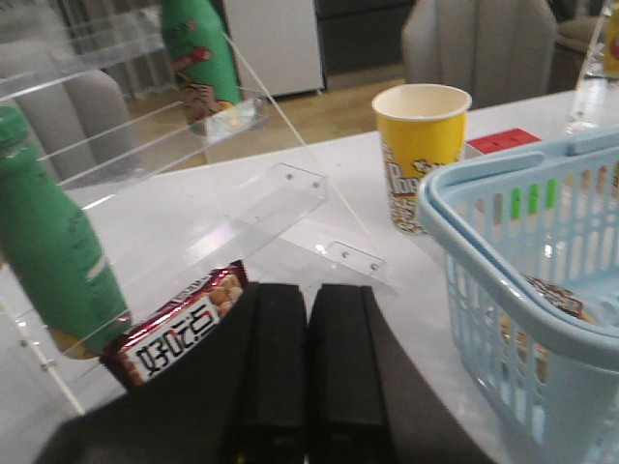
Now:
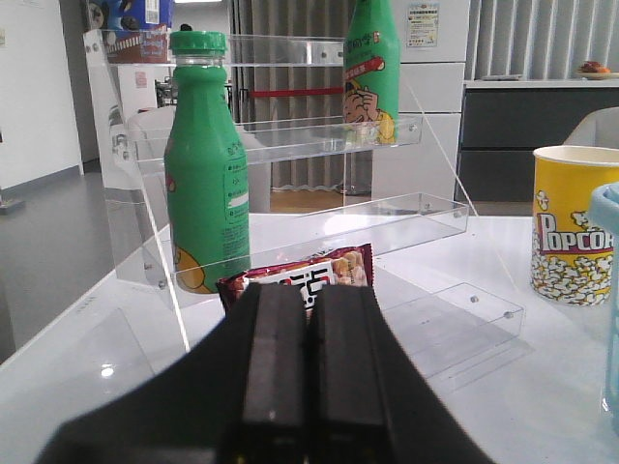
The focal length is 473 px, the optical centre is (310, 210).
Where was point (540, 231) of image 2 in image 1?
[390, 177]
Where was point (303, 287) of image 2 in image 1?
[186, 331]
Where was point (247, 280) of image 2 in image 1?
[130, 346]
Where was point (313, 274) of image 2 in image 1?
[193, 314]
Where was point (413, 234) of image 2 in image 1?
[280, 220]
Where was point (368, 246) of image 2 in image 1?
[239, 262]
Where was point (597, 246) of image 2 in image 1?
hidden
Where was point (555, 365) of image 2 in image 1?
[415, 304]
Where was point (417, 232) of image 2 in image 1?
[283, 217]
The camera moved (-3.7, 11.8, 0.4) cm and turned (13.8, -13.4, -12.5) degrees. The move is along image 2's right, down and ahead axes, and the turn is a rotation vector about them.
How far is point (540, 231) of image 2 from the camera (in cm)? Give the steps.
In image 1: (390, 177)
Lens distortion: small
Without the rotation = (390, 177) rotated by (-13.8, 13.4, 12.5) degrees = (506, 326)
Disparity in y = 326 − 231 = 95 px
Pixels from centre = 326 − 210 = 116 px
Depth = (focal length × move down − pixels from centre × move ahead) / disparity = (473 × 11.8 − 116 × 0.4) / 95 = (5581.4 − 46.4) / 95 = 5535 / 95 = 58.3 cm
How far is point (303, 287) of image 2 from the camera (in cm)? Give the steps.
In image 1: (186, 331)
Lens distortion: small
Without the rotation = (186, 331) rotated by (-13.8, 13.4, 12.5) degrees = (256, 434)
Disparity in y = 434 − 287 = 147 px
Pixels from centre = 434 − 210 = 224 px
Depth = (focal length × move down − pixels from centre × move ahead) / disparity = (473 × 11.8 − 224 × 0.4) / 147 = (5581.4 − 89.6) / 147 = 5491.8 / 147 = 37.4 cm
